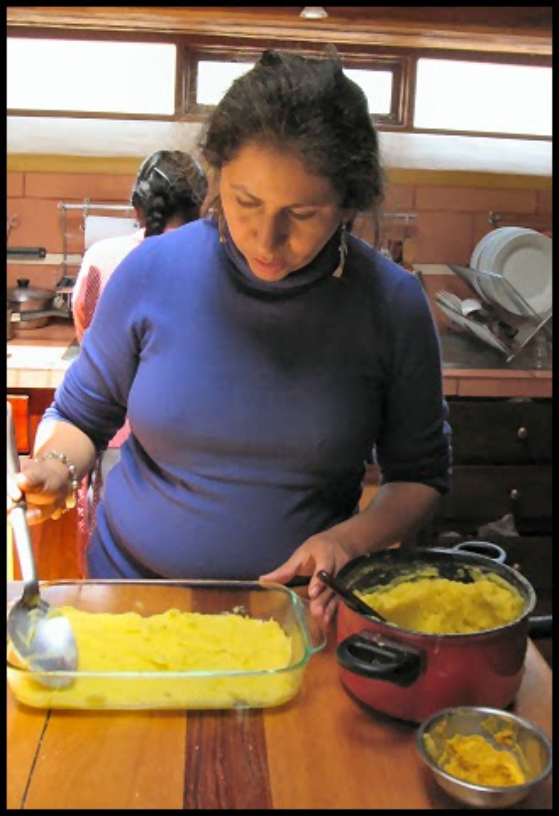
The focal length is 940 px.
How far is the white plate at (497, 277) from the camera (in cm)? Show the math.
Edges: (503, 227), (520, 316)
True span ≈ 26.9 cm
Span in pixels = √((520 − 503)² + (316 − 227)²) = 91 px
Depth = focal length × true span / span in pixels = 940 × 26.9 / 91 = 277.9 cm
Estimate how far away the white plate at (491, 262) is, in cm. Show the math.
Edges: (497, 228), (494, 304)
True span ≈ 23.2 cm
Span in pixels = √((497 − 494)² + (304 − 228)²) = 76 px
Depth = focal length × true span / span in pixels = 940 × 23.2 / 76 = 286.9 cm
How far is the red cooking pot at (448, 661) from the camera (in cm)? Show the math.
Edges: (336, 632), (528, 632)
True span ≈ 17.5 cm
Span in pixels = 528 − 336 = 192 px
Depth = focal length × true span / span in pixels = 940 × 17.5 / 192 = 85.7 cm
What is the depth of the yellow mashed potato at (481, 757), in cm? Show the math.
Edges: (424, 737), (525, 781)
True span ≈ 9.7 cm
Span in pixels = √((525 − 424)² + (781 − 737)²) = 110 px
Depth = focal length × true span / span in pixels = 940 × 9.7 / 110 = 82.9 cm
